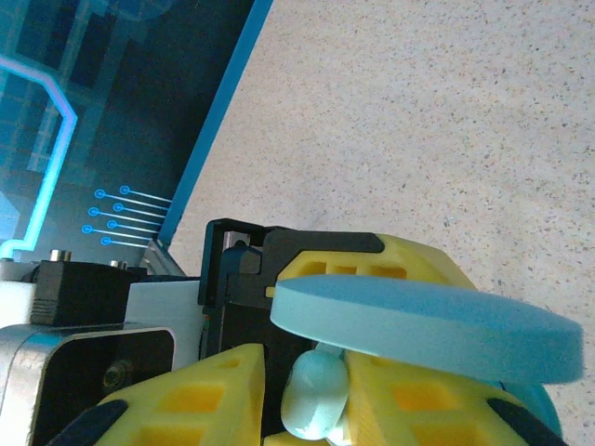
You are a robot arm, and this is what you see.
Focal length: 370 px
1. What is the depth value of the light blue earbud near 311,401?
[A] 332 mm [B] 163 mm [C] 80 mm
[C]
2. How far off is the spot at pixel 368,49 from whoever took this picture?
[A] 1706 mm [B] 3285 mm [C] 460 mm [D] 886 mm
[C]
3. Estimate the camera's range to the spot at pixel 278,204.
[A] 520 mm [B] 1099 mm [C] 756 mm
[A]
